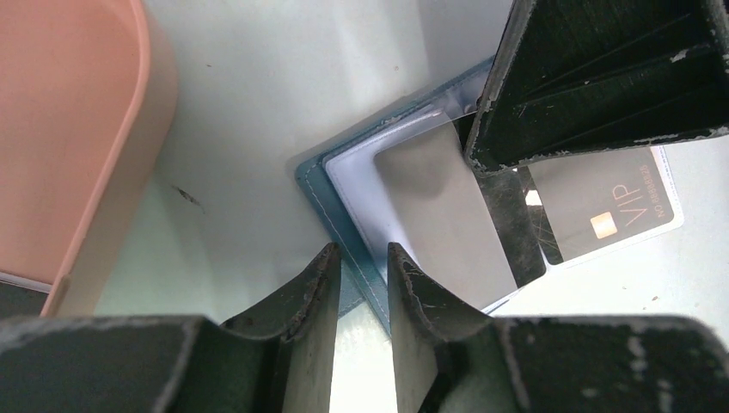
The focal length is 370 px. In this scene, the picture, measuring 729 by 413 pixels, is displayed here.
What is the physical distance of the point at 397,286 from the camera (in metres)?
0.099

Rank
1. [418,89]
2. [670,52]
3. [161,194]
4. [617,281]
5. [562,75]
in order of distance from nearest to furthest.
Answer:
[670,52], [562,75], [161,194], [418,89], [617,281]

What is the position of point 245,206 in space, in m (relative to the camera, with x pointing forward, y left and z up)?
(0.141, 0.046, 0.000)

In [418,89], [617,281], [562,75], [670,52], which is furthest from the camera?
[617,281]

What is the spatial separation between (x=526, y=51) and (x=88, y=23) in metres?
0.138

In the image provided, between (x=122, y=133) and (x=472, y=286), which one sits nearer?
(x=122, y=133)

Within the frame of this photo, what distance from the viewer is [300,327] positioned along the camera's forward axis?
70 mm

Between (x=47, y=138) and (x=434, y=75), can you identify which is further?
(x=434, y=75)

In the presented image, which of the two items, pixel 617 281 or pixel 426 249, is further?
pixel 617 281

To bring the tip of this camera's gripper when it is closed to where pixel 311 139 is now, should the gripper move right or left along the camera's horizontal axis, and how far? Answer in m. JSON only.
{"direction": "left", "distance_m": 0.020}

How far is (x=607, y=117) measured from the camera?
11.0cm

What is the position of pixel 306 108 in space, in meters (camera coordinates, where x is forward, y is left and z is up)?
(0.144, 0.023, 0.039)

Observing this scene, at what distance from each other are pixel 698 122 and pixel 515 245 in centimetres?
8.4

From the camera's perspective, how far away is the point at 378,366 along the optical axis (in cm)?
16.4

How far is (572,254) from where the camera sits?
0.168 meters

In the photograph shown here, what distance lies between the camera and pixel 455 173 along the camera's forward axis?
0.155m

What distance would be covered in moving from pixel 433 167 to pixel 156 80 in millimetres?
102

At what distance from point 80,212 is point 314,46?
10.1 centimetres

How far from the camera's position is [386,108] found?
15.3 cm

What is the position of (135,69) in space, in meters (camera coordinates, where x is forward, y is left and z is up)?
(0.123, 0.078, 0.047)

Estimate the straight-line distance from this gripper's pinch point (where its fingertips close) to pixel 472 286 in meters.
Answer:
0.056

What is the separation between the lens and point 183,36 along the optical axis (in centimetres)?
13.0

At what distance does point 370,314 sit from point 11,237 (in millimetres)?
129

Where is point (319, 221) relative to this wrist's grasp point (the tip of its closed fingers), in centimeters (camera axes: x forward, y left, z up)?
(0.1, 1.7, 1.2)

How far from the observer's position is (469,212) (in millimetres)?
159

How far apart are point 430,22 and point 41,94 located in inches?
5.59

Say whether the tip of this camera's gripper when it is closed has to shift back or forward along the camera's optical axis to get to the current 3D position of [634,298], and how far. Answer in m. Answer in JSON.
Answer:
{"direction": "forward", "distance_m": 0.054}
